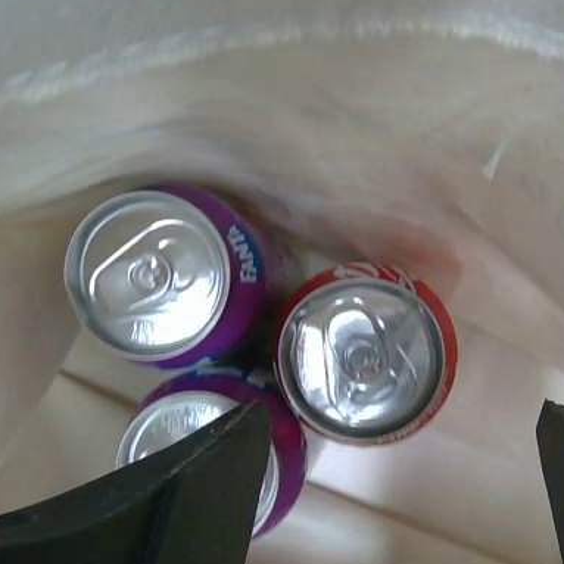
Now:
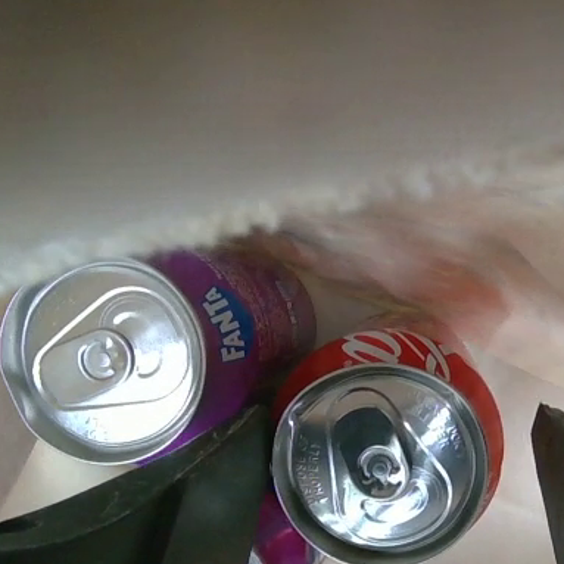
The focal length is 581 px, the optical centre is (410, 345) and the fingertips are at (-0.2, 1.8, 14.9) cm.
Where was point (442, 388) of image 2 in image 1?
[411, 298]
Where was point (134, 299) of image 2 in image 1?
[175, 230]
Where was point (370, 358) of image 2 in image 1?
[355, 277]
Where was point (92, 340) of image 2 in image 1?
[140, 260]
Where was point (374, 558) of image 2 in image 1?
[355, 436]
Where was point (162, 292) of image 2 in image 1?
[197, 225]
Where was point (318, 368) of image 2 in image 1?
[315, 285]
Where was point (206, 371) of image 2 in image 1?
[229, 287]
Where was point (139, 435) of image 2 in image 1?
[172, 338]
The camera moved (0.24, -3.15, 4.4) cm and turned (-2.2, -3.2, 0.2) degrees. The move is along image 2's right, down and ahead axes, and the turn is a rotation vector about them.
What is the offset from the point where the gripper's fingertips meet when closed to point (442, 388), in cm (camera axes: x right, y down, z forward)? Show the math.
Same point in image 1: (411, 298)
Lens distortion: small
Corrected for the turn = (411, 298) rotated by (2.2, 3.2, -0.2) degrees = (443, 275)
Parallax in y = 275 - 388 = -113 px
Pixels from centre = 275 - 345 = -70 px
Depth = (focal length · move down - pixels from centre · move ahead) / parallax = (581 · (-3.15) - (-70) · 4.4) / (-113) = (-1830.15 - (-308)) / (-113) = -1522.15 / (-113) = 13.5 cm
Right of the camera = (x - centre x) · depth / focal length = (442 - 410) · 13.5 / 581 = 0.7 cm
Down from the camera = (y - centre y) · depth / focal length = (388 - 345) · 13.5 / 581 = 1.0 cm
Offset = (right, down, depth) - fingertips = (0.7, 1.0, 13.5) - (-0.2, 1.8, 14.9) = (0.9, -0.8, -1.4) cm
Between the fingers? maybe
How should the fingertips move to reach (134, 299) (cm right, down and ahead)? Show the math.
Same point in image 1: (175, 230)
Lens distortion: small
Corrected for the turn = (175, 230) rotated by (2.2, 3.2, -0.2) degrees = (210, 210)
Parallax in y = 210 - 299 = -89 px
Pixels from centre = 210 - 345 = -135 px
Depth = (focal length · move down - pixels from centre · move ahead) / parallax = (581 · (-3.15) - (-135) · 4.4) / (-89) = (-1830.15 - (-594)) / (-89) = -1236.15 / (-89) = 13.9 cm
Right of the camera = (x - centre x) · depth / focal length = (134 - 410) · 13.9 / 581 = -6.6 cm
Down from the camera = (y - centre y) · depth / focal length = (299 - 345) · 13.9 / 581 = -1.1 cm
Offset = (right, down, depth) - fingertips = (-6.6, -1.1, 13.9) - (-0.2, 1.8, 14.9) = (-6.4, -2.9, -1.0) cm
Between the fingers? no
